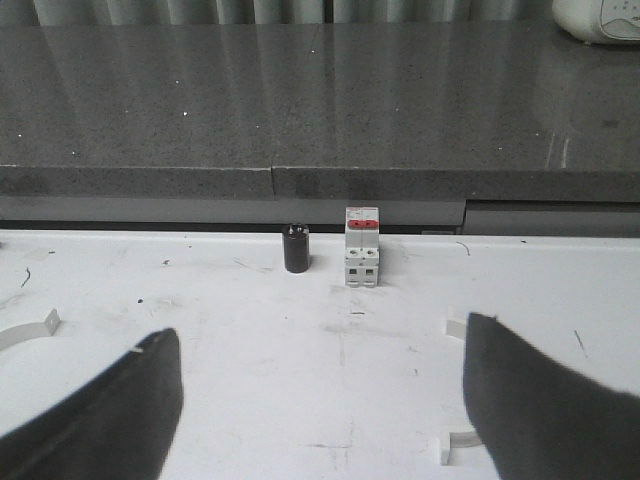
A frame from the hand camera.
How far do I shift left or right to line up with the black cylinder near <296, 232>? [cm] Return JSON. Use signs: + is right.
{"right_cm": -2.8}
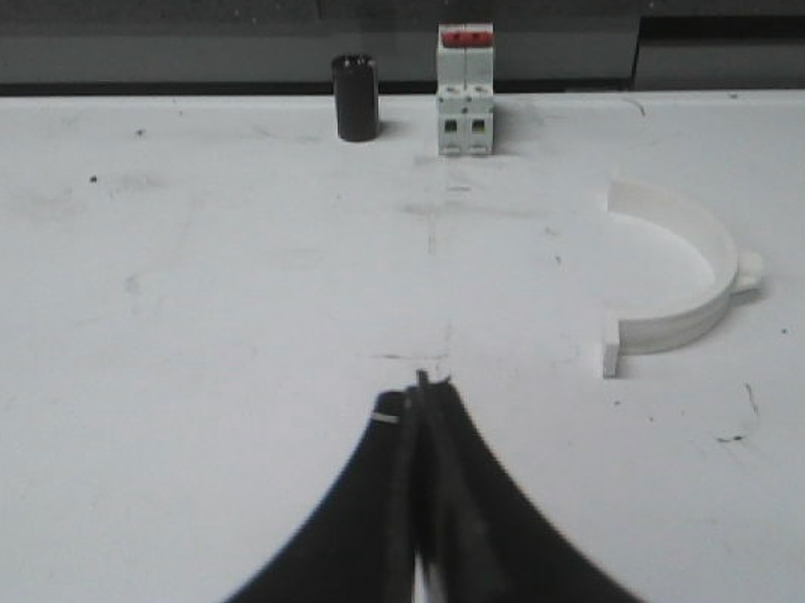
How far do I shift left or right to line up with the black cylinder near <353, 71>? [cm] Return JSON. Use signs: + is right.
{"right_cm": -4.0}
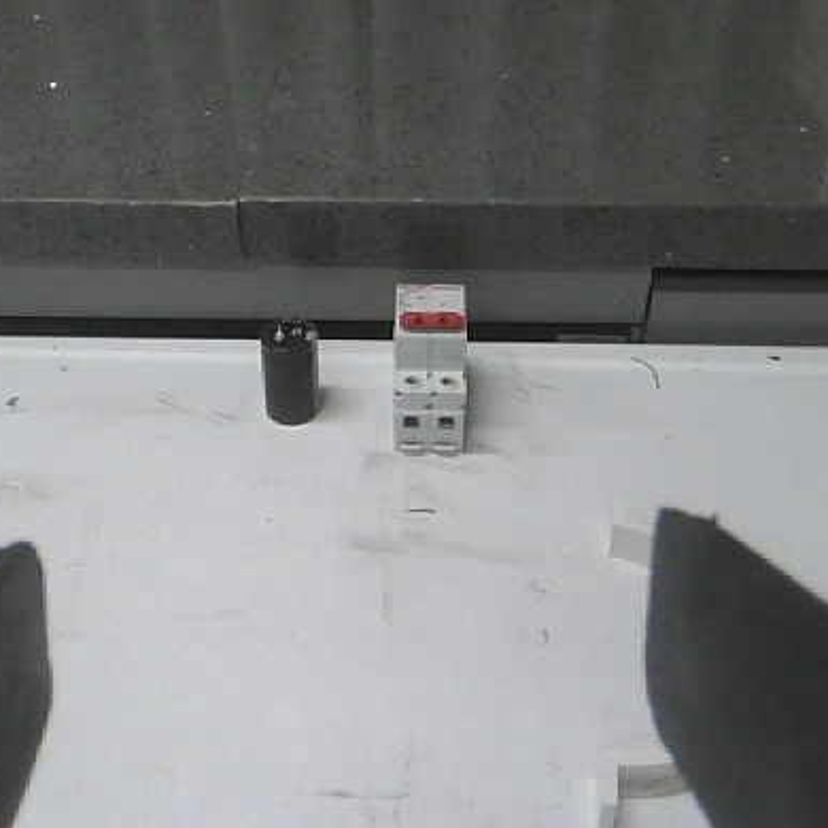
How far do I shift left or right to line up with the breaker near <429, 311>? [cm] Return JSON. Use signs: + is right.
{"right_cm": 4.0}
